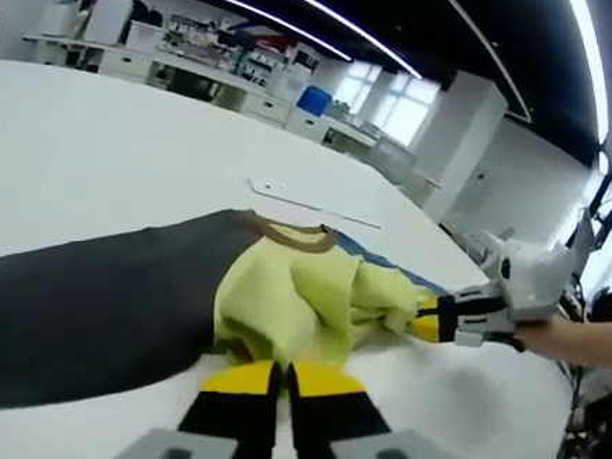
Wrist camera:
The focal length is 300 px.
- Estimate depth: the brown collar at (294, 240). I need it in mm. Tell me briefly.
- Roughly 368 mm from the viewpoint.
- Please identify which of the surface at (477, 144) and the thin white strip at (308, 203) is nearest the camera. Tell me briefly.
- The thin white strip at (308, 203) sits closer.
- How far does the surface at (197, 325) lie from the point of view of this shot? I need it in mm. Tell me briefly.
- The camera is 188 mm from the surface at (197, 325).
- Distance of the brown collar at (294, 240) relative to the thin white strip at (308, 203)? I need it in mm. Tell me briefly.
- ~160 mm
- Answer this for the image: the surface at (481, 169) closer to the camera than the surface at (92, 97)?
- No.
